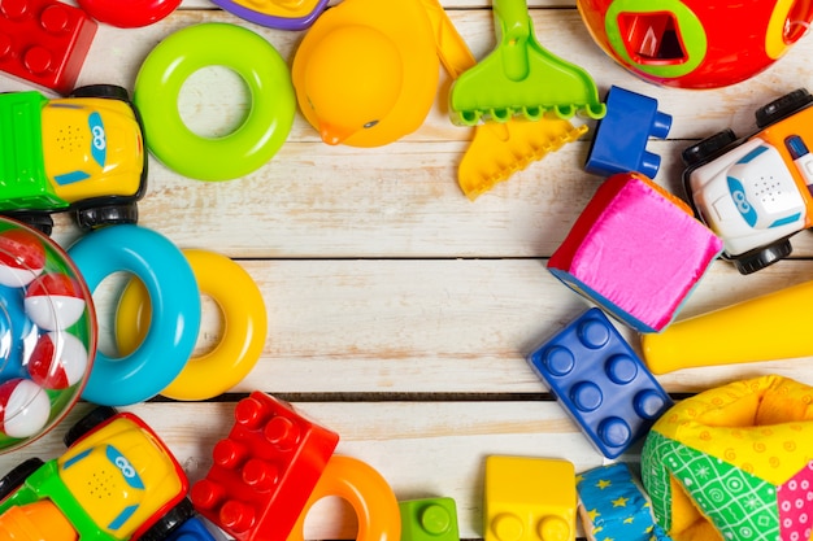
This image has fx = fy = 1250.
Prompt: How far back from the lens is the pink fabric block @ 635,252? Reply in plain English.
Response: I'd say 63.5 cm.

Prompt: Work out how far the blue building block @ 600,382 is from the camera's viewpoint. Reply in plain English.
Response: Looks like 66.8 cm.

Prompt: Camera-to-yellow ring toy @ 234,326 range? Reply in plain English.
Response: It's roughly 66.4 cm from the lens.

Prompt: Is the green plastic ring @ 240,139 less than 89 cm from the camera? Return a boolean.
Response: true

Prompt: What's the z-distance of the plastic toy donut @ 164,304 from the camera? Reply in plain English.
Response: Its depth is about 64.5 cm.

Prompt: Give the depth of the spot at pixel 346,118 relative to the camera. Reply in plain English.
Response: 63.9 cm.

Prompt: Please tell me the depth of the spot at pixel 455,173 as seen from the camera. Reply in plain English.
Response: That's 68.4 cm.

